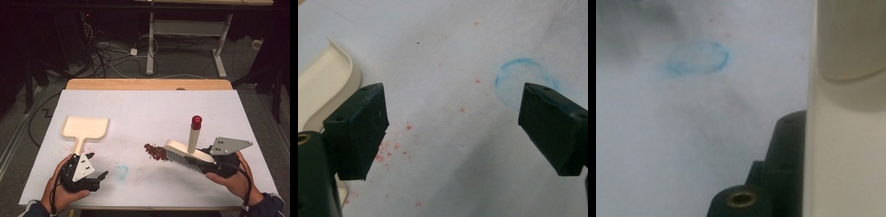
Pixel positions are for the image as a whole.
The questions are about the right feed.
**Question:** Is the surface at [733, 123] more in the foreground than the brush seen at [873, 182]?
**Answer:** No

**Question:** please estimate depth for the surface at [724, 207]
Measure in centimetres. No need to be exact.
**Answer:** 7

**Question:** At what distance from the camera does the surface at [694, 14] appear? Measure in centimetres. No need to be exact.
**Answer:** 36

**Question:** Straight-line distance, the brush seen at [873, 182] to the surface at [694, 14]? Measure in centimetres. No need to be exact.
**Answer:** 32

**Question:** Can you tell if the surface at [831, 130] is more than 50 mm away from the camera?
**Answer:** Yes

